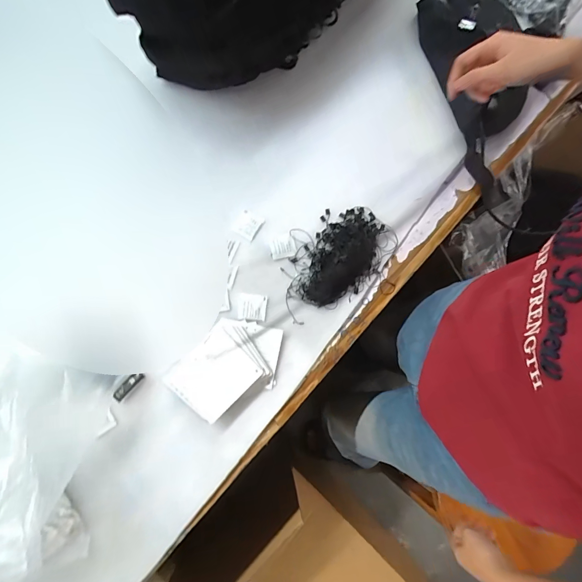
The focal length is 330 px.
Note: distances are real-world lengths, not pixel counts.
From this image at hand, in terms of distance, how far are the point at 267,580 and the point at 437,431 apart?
2.280 feet

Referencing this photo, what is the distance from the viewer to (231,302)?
1.712 feet

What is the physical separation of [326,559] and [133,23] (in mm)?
1134

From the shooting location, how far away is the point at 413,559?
108.6 cm

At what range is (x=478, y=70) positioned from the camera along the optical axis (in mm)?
416

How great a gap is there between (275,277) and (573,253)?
1.219 ft

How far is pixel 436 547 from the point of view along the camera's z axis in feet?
3.676

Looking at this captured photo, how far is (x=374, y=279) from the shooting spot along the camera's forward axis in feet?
1.749

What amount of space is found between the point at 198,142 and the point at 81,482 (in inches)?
24.42

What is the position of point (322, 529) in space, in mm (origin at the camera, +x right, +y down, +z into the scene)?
(78, 597, 828)

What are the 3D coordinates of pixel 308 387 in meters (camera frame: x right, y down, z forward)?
(0.027, 0.148, 0.509)

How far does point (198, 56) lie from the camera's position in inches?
19.90

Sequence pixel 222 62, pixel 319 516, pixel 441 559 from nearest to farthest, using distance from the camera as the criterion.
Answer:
pixel 222 62, pixel 319 516, pixel 441 559

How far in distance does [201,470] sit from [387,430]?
0.297 m

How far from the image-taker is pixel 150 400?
49.7cm

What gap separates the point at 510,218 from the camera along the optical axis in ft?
2.702

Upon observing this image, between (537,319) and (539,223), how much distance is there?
0.867 metres

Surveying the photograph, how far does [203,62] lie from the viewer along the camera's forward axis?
1.697 ft

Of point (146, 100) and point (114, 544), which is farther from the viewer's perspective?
point (146, 100)

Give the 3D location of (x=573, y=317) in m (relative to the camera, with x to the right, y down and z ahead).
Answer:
(0.183, 0.017, 0.214)

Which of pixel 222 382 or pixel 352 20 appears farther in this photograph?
pixel 352 20

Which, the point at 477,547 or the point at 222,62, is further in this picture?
the point at 222,62

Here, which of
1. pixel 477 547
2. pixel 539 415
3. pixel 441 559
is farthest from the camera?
pixel 441 559
